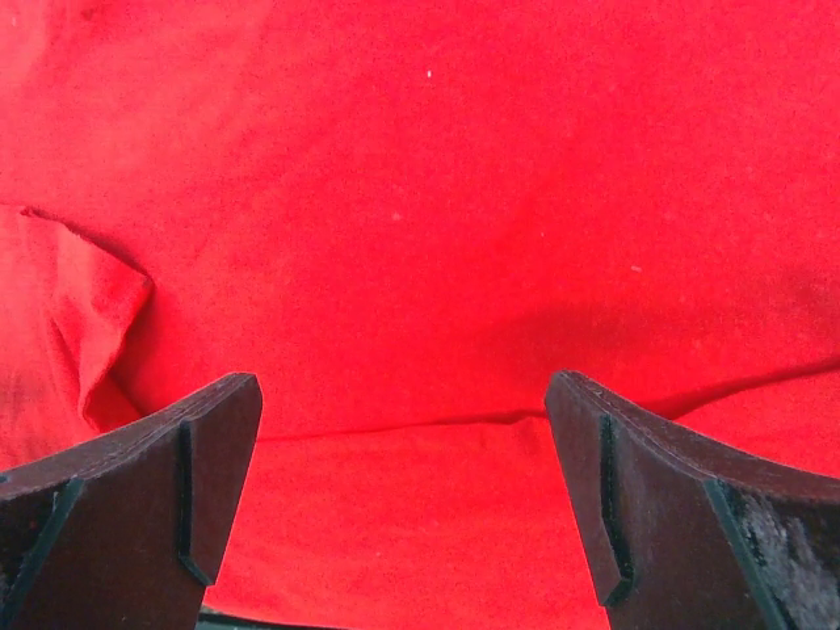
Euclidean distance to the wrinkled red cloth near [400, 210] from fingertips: 0.096 metres
